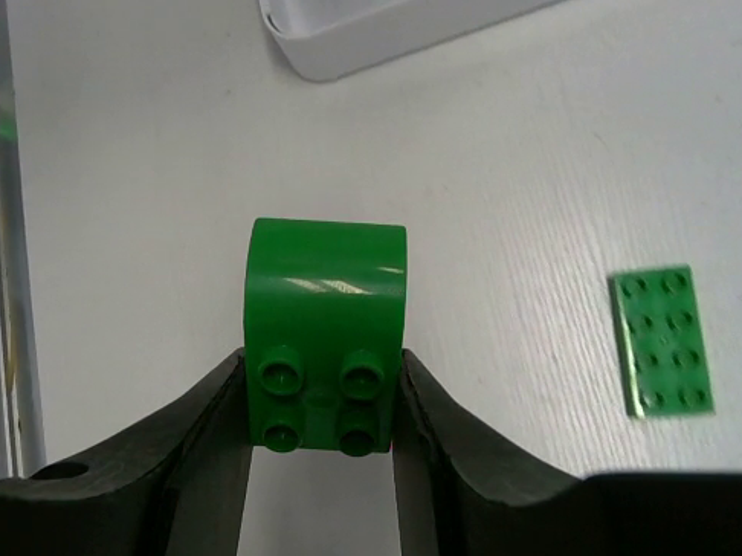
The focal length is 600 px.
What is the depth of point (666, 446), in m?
0.26
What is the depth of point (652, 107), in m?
0.28
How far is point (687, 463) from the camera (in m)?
0.25
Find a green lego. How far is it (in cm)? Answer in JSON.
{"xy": [327, 283], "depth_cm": 11.6}
